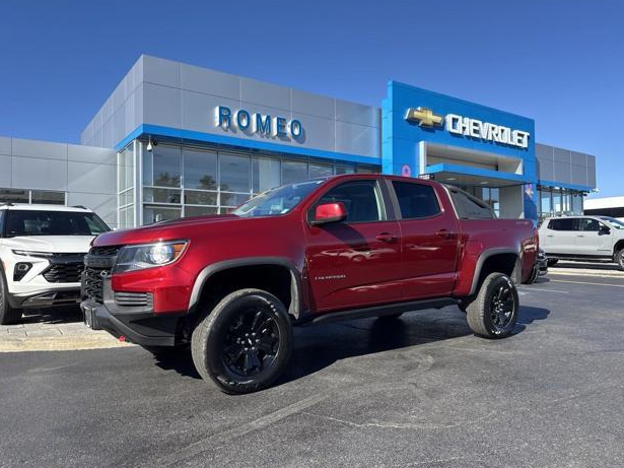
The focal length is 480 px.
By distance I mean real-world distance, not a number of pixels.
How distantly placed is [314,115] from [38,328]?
15760 millimetres

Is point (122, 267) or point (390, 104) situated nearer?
point (122, 267)

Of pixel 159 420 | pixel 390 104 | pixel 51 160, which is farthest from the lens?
pixel 390 104

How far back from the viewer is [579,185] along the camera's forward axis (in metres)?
35.6

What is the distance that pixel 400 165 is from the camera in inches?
887

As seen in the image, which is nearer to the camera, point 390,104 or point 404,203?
point 404,203

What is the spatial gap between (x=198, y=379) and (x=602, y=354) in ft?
14.0

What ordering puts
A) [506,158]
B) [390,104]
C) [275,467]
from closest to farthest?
[275,467], [390,104], [506,158]

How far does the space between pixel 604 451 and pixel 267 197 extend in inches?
141

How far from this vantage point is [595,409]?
3.63 meters

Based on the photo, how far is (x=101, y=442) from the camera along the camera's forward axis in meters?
3.07

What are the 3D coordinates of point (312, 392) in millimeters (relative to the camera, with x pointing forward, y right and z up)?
(3977, 0, -1310)

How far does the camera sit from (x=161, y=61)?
16.4 metres

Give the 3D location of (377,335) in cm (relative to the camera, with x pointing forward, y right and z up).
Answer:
(615, 84, -130)

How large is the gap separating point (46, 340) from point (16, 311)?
121cm

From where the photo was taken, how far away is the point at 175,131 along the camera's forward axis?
16.7 metres

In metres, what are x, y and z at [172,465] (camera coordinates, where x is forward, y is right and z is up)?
(2.75, -0.80, -1.33)

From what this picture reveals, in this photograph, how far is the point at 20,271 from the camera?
6.32 meters

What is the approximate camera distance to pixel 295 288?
166 inches

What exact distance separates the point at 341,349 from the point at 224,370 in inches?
76.3

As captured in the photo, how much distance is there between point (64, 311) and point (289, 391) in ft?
18.3

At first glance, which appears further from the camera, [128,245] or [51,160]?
[51,160]

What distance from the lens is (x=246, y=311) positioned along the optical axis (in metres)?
3.94
